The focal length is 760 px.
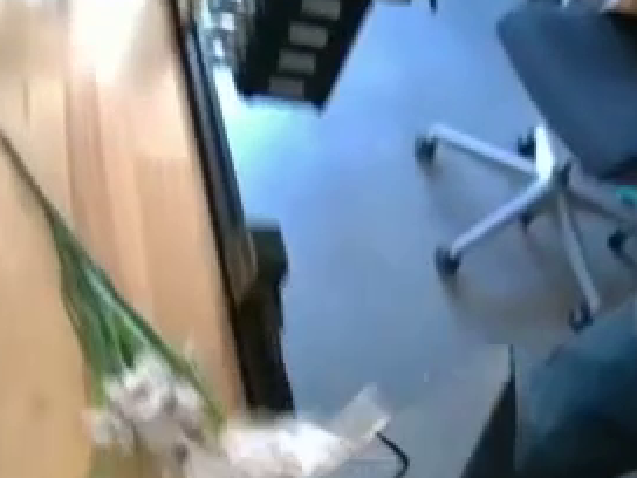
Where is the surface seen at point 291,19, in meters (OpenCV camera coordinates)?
(-0.028, -0.266, 0.957)

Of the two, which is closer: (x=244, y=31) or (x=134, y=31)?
(x=134, y=31)

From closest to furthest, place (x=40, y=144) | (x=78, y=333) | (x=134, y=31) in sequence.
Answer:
(x=78, y=333) < (x=40, y=144) < (x=134, y=31)

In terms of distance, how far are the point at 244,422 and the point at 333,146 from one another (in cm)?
194.3

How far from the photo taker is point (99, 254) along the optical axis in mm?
597

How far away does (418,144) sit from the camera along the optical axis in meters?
2.57

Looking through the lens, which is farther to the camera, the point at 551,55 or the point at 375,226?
the point at 375,226

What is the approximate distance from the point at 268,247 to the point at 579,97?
4.603 ft

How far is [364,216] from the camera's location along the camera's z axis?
7.544 ft

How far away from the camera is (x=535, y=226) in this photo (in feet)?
8.18

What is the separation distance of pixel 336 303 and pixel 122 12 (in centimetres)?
137.1

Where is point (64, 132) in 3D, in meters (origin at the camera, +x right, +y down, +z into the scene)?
(-0.193, -0.084, 0.657)

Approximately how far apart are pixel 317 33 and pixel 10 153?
455mm

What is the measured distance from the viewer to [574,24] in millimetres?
1950

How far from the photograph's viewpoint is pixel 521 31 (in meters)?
1.87

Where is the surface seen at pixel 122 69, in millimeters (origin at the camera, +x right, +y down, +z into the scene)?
(-165, -149, 724)

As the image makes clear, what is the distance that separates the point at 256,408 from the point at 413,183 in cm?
195.4

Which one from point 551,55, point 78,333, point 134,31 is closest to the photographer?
point 78,333

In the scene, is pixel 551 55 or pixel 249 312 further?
pixel 551 55

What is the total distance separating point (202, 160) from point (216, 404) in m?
0.23

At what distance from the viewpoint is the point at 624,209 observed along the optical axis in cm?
255.4

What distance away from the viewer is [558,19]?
1.94 m

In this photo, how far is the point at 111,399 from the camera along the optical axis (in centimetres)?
52.9
